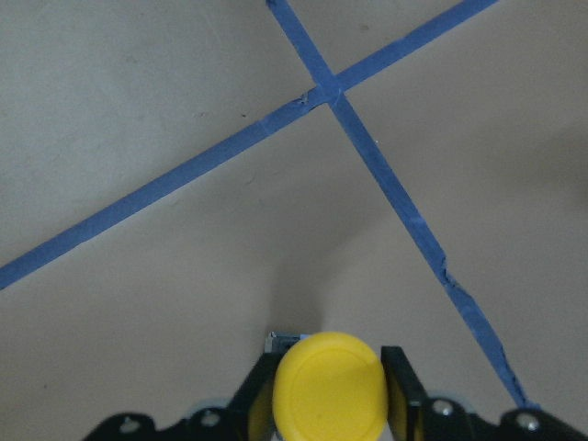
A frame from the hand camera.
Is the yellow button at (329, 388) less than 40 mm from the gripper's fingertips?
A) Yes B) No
A)
